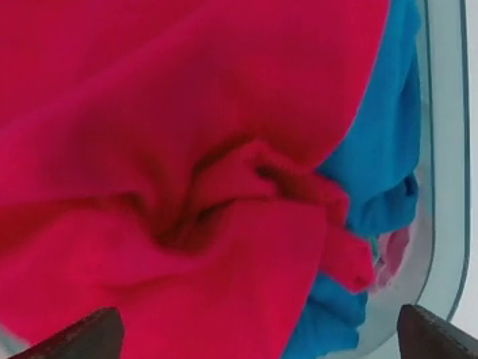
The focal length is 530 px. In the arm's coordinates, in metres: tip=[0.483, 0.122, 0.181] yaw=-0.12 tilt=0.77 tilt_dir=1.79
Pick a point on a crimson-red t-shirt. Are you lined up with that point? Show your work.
Crimson-red t-shirt: pixel (98, 130)
Spot straight below the gripper: (302, 280)
Offset right in the picture ≈ -0.057 m
Offset up in the picture ≈ 0.055 m
Picture right, in the arm's axes = (cos(yaw), sin(yaw)) = (cos(-0.12), sin(-0.12)) = (0.993, -0.120)
Picture up, in the arm's axes = (-sin(yaw), cos(yaw)) = (0.120, 0.993)
Move = offset right × picture right + offset up × picture up = -0.057 × (0.993, -0.120) + 0.055 × (0.120, 0.993) = (-0.050, 0.061) m
Target = tip + move = (0.483, 0.122) + (-0.050, 0.061) = (0.433, 0.183) m
Distance to move = √((-0.050)² + 0.061²) = 0.079 m
Lined up (within 0.02 m)? 0.079 ≥ 0.02, so no
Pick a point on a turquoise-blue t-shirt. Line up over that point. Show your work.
Turquoise-blue t-shirt: pixel (387, 130)
Spot straight below the gripper: (302, 280)
Offset right in the picture ≈ 0.029 m
Offset up in the picture ≈ 0.055 m
Picture right, in the arm's axes = (cos(yaw), sin(yaw)) = (cos(-0.12), sin(-0.12)) = (0.993, -0.120)
Picture up, in the arm's axes = (-sin(yaw), cos(yaw)) = (0.120, 0.993)
Move = offset right × picture right + offset up × picture up = 0.029 × (0.993, -0.120) + 0.055 × (0.120, 0.993) = (0.035, 0.051) m
Target = tip + move = (0.483, 0.122) + (0.035, 0.051) = (0.518, 0.173) m
Distance to move = √(0.035² + 0.051²) = 0.062 m
Lined up before moving (within 0.02 m)? 0.062 ≥ 0.02, so no
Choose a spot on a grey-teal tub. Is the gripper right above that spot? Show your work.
Grey-teal tub: pixel (442, 130)
Spot straight below the gripper: (302, 280)
Offset right in the picture ≈ 0.048 m
Offset up in the picture ≈ 0.056 m
Picture right, in the arm's axes = (cos(yaw), sin(yaw)) = (cos(-0.12), sin(-0.12)) = (0.993, -0.120)
Picture up, in the arm's axes = (-sin(yaw), cos(yaw)) = (0.120, 0.993)
Move = offset right × picture right + offset up × picture up = 0.048 × (0.993, -0.120) + 0.056 × (0.120, 0.993) = (0.054, 0.050) m
Target = tip + move = (0.483, 0.122) + (0.054, 0.050) = (0.537, 0.172) m
Distance to move = √(0.054² + 0.050²) = 0.074 m
Lined up (within 0.02 m)? 0.074 ≥ 0.02, so no
